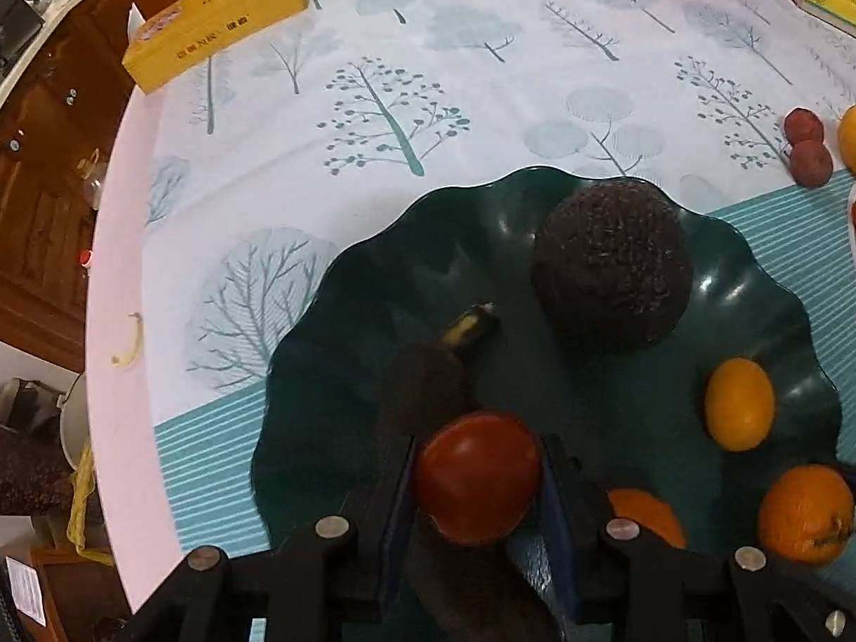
estimated width of the red tomato at (478, 472) = 3.3 cm
the red tomato at (478, 472)-the small orange fruit at (633, 504) closer to camera = the red tomato
Euclidean the red tomato at (478, 472)–the small orange fruit at (633, 504) = 5.9 cm
